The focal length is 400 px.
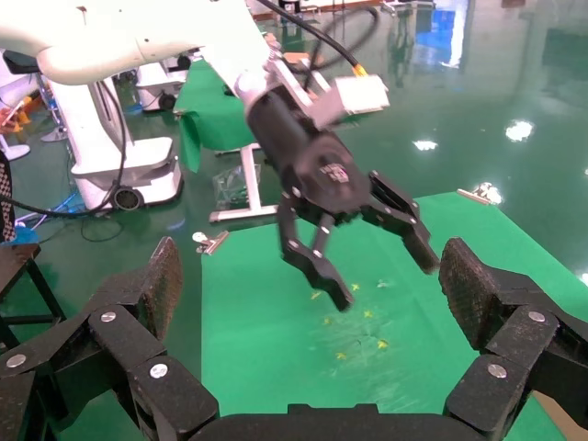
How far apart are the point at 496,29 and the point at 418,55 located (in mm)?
1007

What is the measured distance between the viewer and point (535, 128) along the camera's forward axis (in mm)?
2582

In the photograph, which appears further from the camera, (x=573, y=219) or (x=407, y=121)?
(x=407, y=121)

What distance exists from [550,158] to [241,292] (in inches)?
88.84

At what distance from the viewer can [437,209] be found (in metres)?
0.811

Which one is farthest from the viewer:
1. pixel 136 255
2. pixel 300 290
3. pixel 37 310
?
pixel 136 255

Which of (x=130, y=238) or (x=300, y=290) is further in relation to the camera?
(x=130, y=238)

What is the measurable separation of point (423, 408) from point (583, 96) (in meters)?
3.274

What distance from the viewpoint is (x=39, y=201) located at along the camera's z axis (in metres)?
2.599

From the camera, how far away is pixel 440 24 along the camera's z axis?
4.483 meters

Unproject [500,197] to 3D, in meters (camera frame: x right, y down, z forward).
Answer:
(1.023, -0.111, 2.014)

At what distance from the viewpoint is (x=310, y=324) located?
23.17 inches

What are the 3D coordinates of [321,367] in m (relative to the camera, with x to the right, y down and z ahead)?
(0.035, 0.193, 0.526)

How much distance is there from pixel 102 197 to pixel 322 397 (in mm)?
2177

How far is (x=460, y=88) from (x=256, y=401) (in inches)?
132.16

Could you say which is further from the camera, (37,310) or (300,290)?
(37,310)

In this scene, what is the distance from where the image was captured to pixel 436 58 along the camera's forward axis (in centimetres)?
382.8

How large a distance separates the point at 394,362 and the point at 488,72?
3.625 metres

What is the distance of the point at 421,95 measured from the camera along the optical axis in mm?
3225

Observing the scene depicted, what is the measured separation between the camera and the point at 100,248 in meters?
2.135

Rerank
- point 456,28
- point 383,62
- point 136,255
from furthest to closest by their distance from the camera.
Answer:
point 456,28, point 383,62, point 136,255

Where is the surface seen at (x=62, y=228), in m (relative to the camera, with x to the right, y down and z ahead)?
(-1.369, 0.046, 2.310)

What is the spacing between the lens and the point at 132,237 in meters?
2.209
